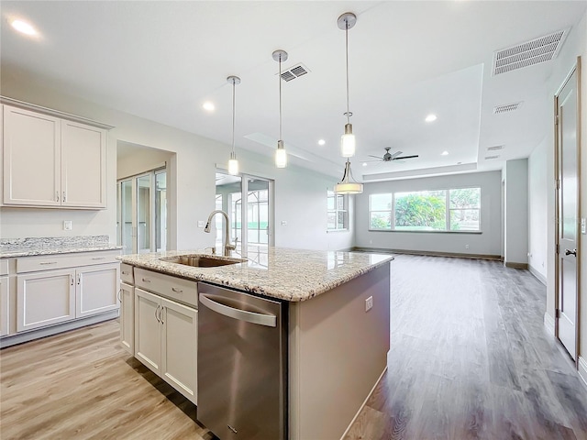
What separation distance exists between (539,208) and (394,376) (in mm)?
4925

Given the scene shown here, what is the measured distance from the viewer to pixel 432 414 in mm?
1623

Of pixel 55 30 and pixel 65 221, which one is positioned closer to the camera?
pixel 55 30

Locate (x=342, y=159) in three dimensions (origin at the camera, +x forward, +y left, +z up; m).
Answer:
(6.71, -1.26, 1.56)

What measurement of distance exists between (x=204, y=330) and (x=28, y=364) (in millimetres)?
1964

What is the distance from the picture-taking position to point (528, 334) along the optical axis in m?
2.69

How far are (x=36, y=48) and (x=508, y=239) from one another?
866 centimetres

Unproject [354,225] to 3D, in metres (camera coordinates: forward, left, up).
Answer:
(9.97, -2.32, -0.19)

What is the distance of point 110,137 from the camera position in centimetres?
341

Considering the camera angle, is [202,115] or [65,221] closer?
[65,221]

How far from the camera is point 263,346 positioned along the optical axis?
1.16 meters

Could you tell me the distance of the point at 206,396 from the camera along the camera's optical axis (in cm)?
143

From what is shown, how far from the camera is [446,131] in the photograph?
4566mm

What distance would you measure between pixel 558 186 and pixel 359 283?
2.31 m

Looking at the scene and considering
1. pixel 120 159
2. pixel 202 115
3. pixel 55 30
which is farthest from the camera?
pixel 120 159

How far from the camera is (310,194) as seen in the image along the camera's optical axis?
290 inches

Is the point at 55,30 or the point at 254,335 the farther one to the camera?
the point at 55,30

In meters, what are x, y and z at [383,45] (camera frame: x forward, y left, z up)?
(2.22, -0.77, 1.48)

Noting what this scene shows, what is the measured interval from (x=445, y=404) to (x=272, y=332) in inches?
56.1

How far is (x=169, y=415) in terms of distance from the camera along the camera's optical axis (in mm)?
1618

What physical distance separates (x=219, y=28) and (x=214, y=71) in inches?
25.0

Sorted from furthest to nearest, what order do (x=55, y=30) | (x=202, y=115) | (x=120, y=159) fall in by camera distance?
1. (x=120, y=159)
2. (x=202, y=115)
3. (x=55, y=30)

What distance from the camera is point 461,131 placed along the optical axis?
4.57m
